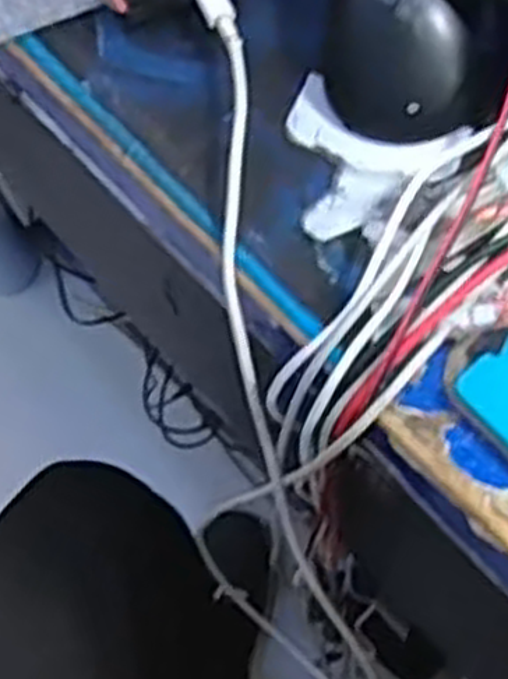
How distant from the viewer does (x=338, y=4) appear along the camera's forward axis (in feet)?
1.301

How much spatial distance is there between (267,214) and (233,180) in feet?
0.057

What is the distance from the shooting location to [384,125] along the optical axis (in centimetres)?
38.7

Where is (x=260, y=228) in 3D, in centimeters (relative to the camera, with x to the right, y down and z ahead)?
(0.3, -4.1, 38.3)

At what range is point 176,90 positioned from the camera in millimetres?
416

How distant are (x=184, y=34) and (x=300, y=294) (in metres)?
0.124

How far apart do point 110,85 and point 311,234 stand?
0.350 feet

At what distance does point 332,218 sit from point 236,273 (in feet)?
0.134

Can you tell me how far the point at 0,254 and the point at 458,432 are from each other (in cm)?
95.0

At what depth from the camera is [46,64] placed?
42.9 cm

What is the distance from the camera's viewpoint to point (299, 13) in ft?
1.397

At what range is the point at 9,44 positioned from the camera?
0.434 m

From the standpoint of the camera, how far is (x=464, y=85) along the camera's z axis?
15.41 inches

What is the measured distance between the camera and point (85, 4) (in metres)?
0.431

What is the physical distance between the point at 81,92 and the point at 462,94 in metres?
0.150

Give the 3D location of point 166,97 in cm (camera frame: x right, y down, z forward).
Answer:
(-3.4, -9.5, 41.5)

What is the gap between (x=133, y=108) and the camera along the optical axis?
41.4cm

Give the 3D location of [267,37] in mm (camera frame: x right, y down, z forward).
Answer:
(5, -119, 413)
